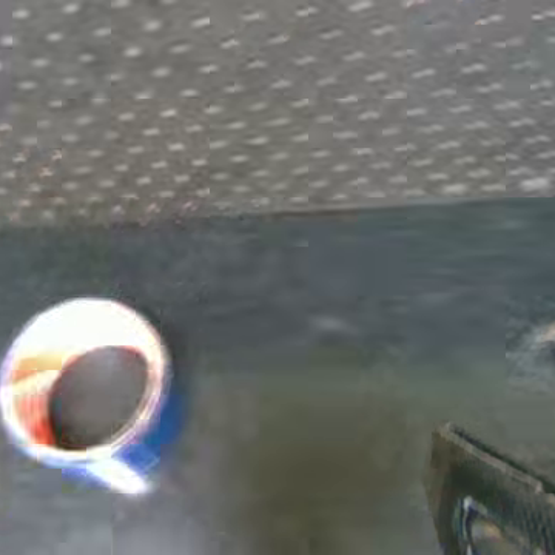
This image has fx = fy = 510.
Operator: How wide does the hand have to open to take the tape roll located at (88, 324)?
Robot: ~10.0 centimeters
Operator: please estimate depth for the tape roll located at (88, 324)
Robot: ~29.4 centimeters
